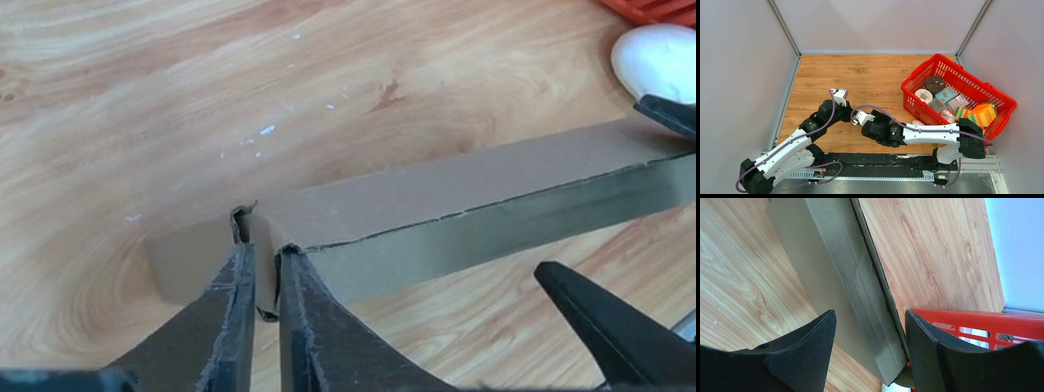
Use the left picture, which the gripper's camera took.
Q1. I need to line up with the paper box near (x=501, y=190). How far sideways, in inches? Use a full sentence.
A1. The lateral shift required before the jaws line up with the paper box near (x=501, y=190) is 2.8 in to the right.

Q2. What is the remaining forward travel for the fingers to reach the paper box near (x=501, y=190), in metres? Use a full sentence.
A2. In the pointing direction, the distance still to close between the jaws and the paper box near (x=501, y=190) is 0.037 m.

